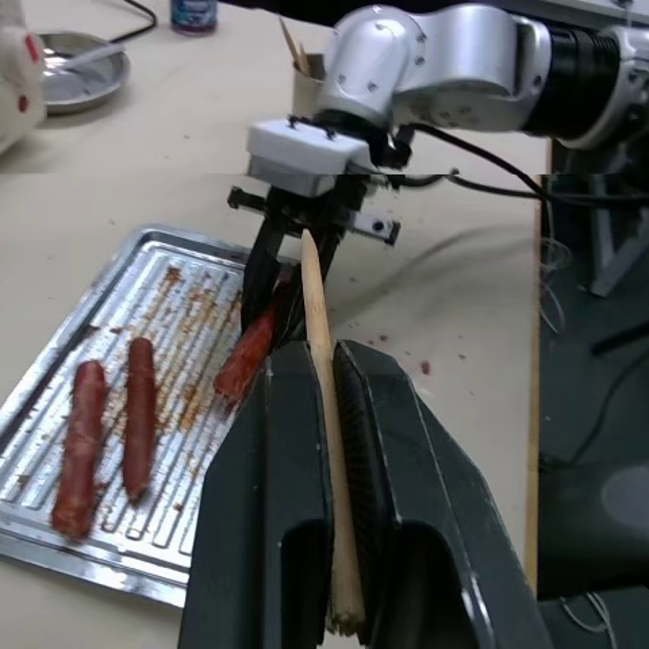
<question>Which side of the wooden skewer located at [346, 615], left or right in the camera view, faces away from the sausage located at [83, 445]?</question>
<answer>right</answer>
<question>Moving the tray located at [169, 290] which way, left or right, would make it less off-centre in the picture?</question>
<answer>right</answer>
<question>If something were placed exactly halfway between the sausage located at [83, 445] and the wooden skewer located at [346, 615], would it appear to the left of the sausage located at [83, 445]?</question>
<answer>no</answer>
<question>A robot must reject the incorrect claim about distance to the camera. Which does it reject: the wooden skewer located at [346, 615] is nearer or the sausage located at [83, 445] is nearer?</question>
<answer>the sausage is nearer</answer>
